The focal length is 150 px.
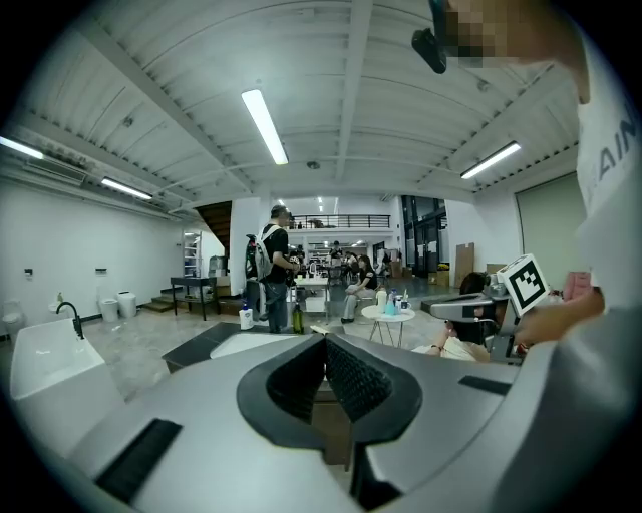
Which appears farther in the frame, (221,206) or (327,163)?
(221,206)

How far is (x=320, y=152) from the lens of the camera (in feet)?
7.071

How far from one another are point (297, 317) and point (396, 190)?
10.703 feet

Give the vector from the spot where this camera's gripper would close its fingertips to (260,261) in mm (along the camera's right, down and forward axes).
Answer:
(-636, -32, 1337)

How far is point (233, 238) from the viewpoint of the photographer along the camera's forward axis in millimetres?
3228

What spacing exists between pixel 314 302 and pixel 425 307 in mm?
2409

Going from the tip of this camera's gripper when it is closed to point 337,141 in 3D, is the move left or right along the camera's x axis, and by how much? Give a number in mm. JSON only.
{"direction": "right", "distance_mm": 200}

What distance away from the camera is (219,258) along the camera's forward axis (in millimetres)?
3932

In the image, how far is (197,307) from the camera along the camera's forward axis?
291.9cm

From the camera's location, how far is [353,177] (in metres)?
2.879

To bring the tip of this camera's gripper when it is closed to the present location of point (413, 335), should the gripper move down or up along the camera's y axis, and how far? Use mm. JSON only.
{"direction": "down", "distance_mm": 1122}

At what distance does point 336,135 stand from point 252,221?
2.573m

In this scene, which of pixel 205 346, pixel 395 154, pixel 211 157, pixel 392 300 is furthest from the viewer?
pixel 395 154

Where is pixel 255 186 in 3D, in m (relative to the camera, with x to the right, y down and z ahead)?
(-1.478, -1.571, 2.958)

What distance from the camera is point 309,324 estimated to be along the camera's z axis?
2655 mm

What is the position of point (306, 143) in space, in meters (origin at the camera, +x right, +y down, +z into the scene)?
(-0.252, -1.720, 1.937)

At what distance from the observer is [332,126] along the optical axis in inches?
63.25

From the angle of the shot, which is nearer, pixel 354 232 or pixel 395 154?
pixel 395 154

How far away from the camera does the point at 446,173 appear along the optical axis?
7.657ft

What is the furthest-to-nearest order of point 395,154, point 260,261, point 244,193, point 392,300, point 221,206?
point 221,206, point 244,193, point 395,154, point 260,261, point 392,300

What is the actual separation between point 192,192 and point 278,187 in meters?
2.329

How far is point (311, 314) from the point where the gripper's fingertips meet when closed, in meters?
3.232

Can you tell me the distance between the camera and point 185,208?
3.222 m

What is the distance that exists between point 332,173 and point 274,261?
2301mm

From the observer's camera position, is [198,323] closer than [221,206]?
Yes

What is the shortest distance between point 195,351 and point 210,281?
115.89 inches

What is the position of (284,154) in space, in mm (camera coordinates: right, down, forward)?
(-515, -1382, 1746)
